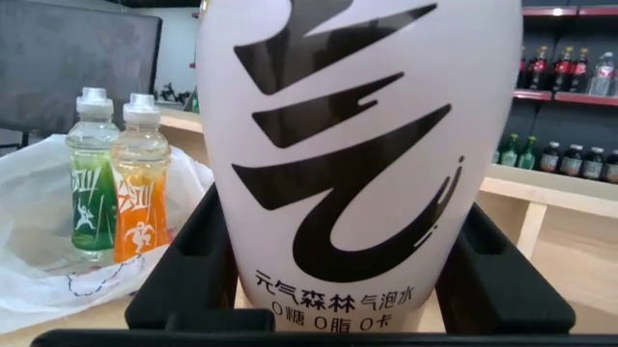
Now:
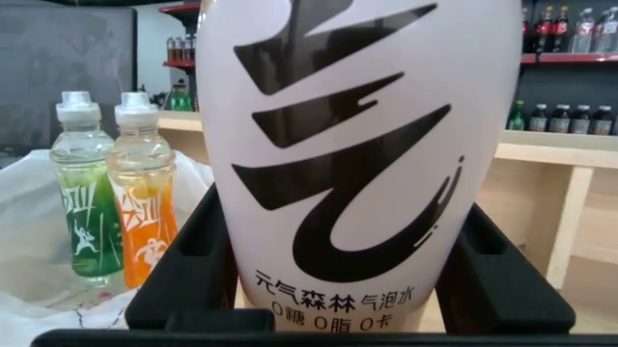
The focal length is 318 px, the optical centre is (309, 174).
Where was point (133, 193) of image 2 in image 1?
[130, 180]
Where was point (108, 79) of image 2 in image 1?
[129, 78]
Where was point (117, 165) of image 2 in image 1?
[119, 154]
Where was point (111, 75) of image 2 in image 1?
[132, 75]
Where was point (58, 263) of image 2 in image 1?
[60, 235]
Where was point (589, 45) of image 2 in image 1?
[607, 89]
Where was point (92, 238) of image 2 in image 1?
[91, 216]
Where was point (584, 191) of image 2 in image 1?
[539, 225]
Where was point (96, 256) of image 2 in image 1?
[92, 233]
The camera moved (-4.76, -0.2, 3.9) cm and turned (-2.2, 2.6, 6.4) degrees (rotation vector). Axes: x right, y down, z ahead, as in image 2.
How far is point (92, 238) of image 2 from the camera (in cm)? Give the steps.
Match in image 1: (91, 216)
Lens distortion: small
With the camera's turn undone = (91, 216) rotated by (2.2, -2.6, -6.4) degrees = (76, 230)
Shift in x = 76 - 92 = -16 px
Pixels from centre = 76 - 309 = -233 px
Depth = (focal length · move right - pixels from centre · move ahead) / shift = (318 · (-4.76) - (-233) · 3.9) / (-16) = (-1513.68 - (-908.7)) / (-16) = -604.98 / (-16) = 37.8 cm
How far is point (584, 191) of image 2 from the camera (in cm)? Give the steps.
Match in image 1: (539, 225)
Lens distortion: small
With the camera's turn undone = (539, 225) rotated by (2.2, -2.6, -6.4) degrees = (520, 187)
Shift in x = 520 - 584 = -64 px
Pixels from centre = 520 - 309 = 211 px
Depth = (focal length · move right - pixels from centre · move ahead) / shift = (318 · (-4.76) - 211 · 3.9) / (-64) = (-1513.68 - 822.9) / (-64) = -2336.58 / (-64) = 36.5 cm
